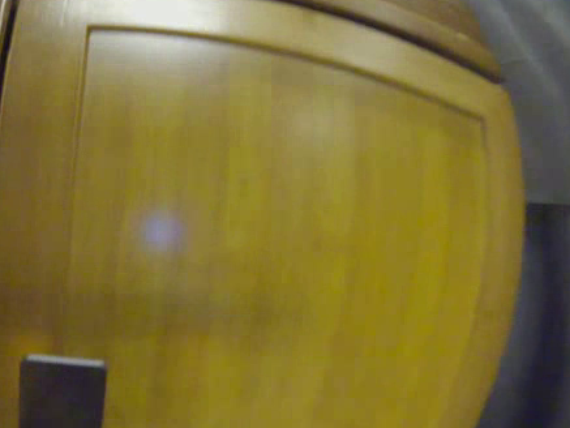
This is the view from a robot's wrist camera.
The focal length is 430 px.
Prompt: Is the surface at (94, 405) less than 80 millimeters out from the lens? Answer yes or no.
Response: No

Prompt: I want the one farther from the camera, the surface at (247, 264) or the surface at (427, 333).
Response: The surface at (427, 333)

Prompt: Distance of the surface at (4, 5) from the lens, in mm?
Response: About 138 millimeters

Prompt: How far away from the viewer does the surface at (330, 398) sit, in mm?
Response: About 181 millimeters

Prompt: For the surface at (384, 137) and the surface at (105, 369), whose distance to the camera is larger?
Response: The surface at (384, 137)

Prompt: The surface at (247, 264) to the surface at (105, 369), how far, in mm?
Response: About 73 millimeters

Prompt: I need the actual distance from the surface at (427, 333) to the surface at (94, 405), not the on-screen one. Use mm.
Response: About 167 millimeters

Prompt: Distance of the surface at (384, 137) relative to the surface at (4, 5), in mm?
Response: About 182 millimeters

